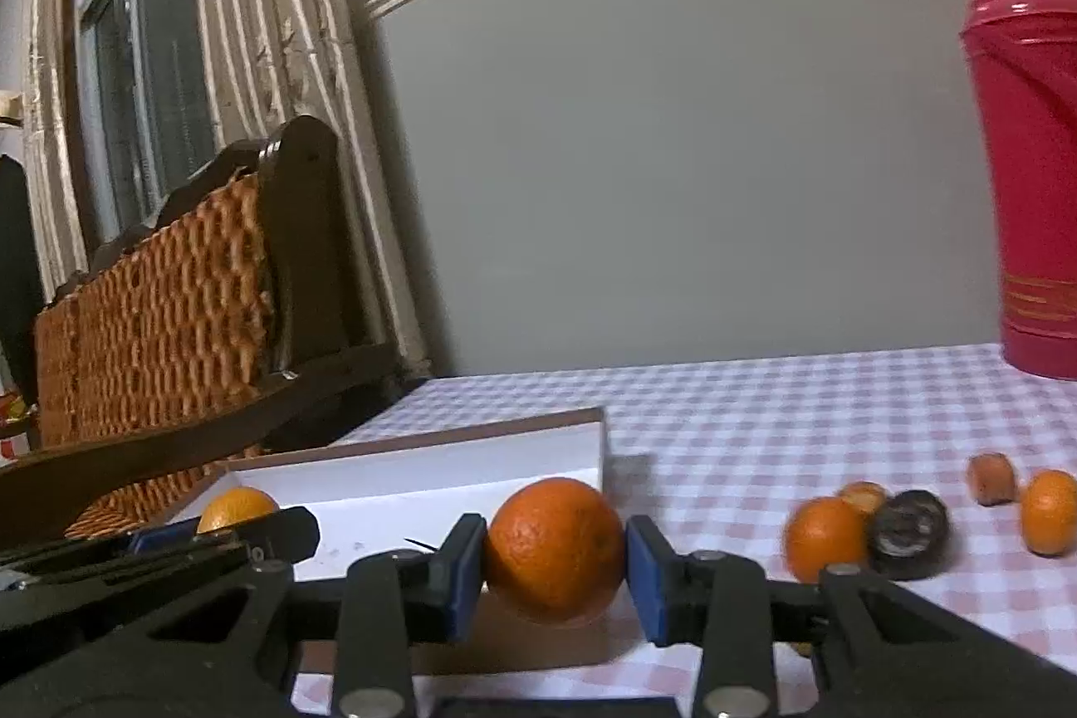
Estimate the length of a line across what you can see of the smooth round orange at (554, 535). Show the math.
Physical size ≈ 3.3 cm
Endpoints: (554, 477), (554, 624)
Size in pixels = 624 - 477 = 147 px
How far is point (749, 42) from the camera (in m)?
0.528
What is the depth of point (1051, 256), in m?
0.347
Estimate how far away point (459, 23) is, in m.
0.677
